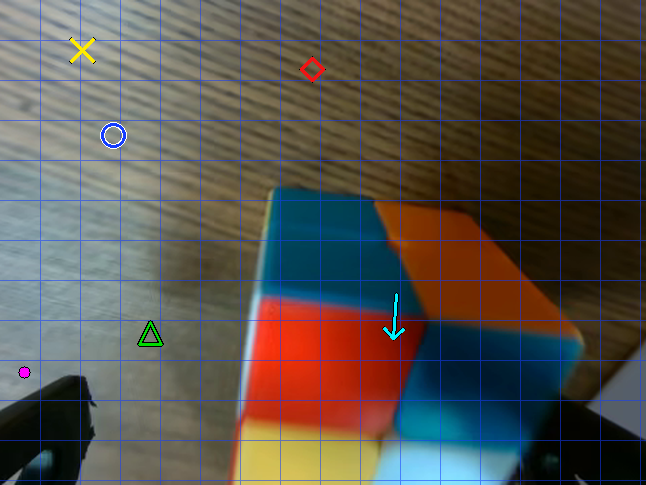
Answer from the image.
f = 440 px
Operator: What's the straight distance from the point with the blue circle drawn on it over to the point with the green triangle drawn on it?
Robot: About 5.6 centimeters
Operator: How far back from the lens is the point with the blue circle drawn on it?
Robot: About 9.9 centimeters
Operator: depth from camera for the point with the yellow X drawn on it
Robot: About 9.1 centimeters
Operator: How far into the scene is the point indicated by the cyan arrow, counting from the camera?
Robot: About 6.5 centimeters
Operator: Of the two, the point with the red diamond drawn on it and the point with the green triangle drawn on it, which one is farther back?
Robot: The point with the green triangle drawn on it
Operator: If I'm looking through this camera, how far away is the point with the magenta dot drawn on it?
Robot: About 12.6 centimeters
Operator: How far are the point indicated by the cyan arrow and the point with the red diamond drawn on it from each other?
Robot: About 6.1 centimeters
